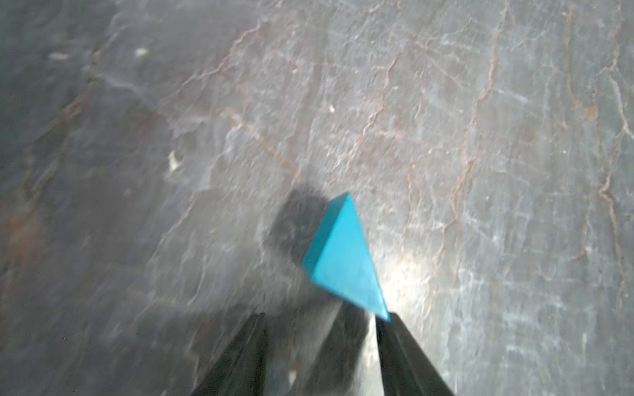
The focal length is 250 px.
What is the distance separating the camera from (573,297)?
12.8 cm

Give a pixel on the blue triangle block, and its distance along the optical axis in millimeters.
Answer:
[344,259], 86 millimeters

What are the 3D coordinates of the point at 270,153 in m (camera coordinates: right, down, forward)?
(-0.020, -0.018, 0.108)

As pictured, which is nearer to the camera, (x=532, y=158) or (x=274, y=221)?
(x=274, y=221)

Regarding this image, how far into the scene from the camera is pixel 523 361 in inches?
4.66

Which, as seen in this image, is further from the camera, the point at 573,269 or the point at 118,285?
the point at 573,269

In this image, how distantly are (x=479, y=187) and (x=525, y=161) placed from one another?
0.034m

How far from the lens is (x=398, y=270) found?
112 mm

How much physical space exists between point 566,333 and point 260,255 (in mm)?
156

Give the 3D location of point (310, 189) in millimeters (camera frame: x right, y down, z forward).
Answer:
(-3, -4, 110)

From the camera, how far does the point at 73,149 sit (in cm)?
9.5

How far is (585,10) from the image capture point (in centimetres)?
15.7

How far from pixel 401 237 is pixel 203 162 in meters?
0.092

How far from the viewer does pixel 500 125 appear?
0.435ft

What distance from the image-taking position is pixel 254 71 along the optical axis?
11.2cm

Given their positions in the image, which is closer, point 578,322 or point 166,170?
point 166,170

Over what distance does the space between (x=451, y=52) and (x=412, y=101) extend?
3.8 centimetres

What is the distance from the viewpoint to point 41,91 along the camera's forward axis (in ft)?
0.313

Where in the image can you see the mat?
[497, 129]
